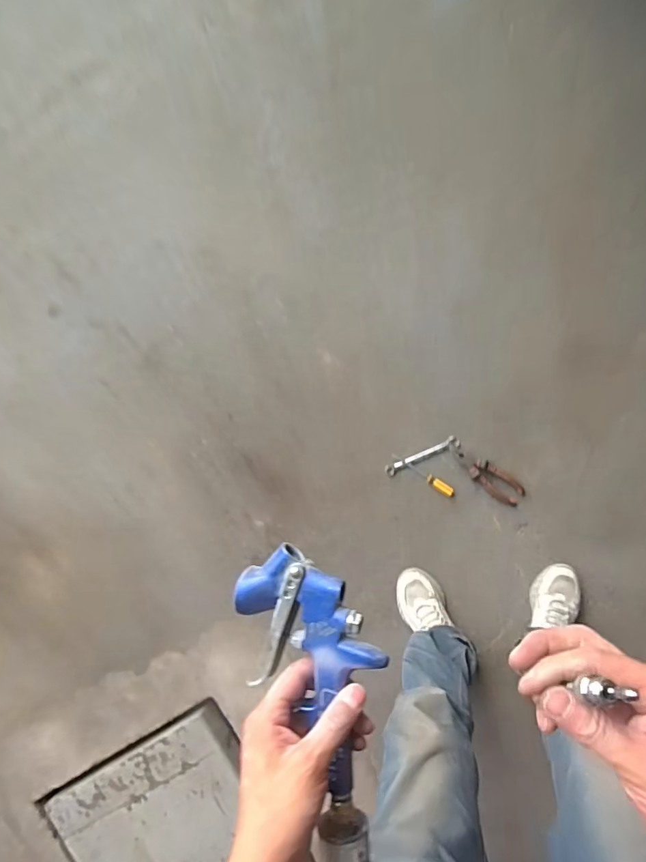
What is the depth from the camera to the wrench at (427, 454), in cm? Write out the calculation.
Edges: (385, 469), (460, 443)
Actual size across the line of sight ~ 19.0 cm
Size in the image = sqrt((460 - 385)**2 + (469 - 443)**2) = 79 px
Focal length ~ 480 px
Depth = focal length * actual size / size in the image = 480 * 19.0 / 79 = 115.4 cm
